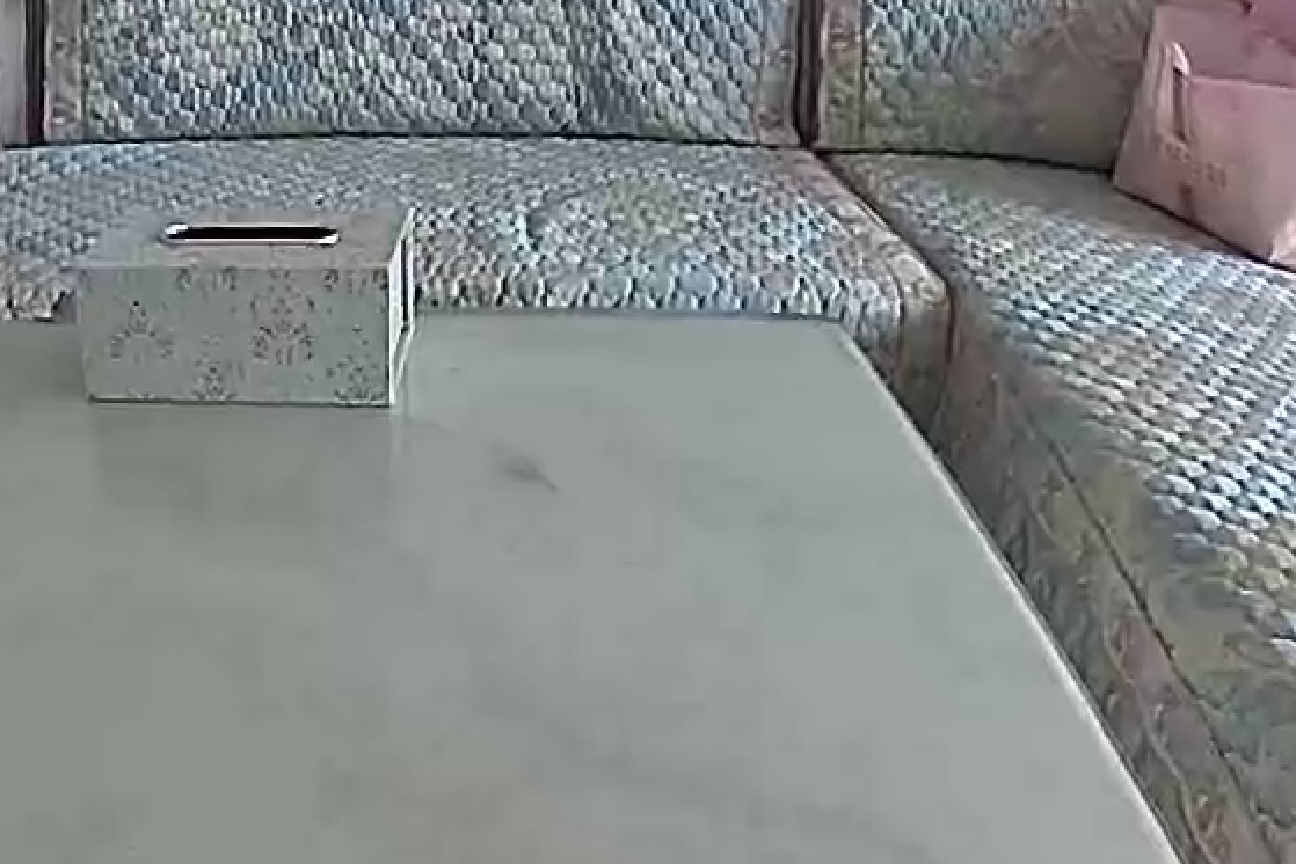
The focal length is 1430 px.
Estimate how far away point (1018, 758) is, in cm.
54.9
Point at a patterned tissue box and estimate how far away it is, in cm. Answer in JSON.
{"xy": [302, 302], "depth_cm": 79.3}
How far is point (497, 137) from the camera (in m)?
1.63
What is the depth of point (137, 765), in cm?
54.7
